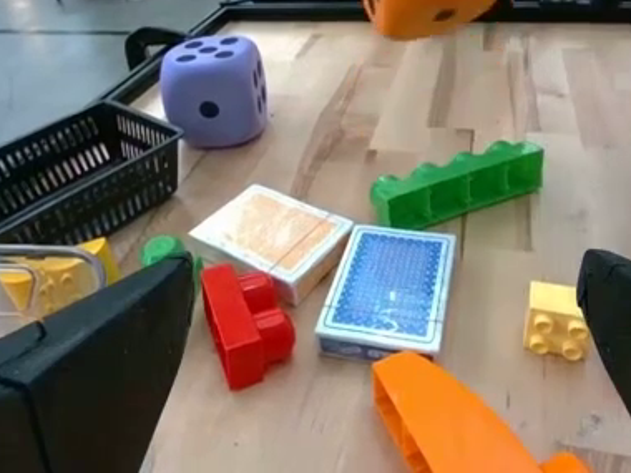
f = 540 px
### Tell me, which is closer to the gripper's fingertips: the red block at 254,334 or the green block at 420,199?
the red block

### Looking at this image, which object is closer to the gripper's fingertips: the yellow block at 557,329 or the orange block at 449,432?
the orange block

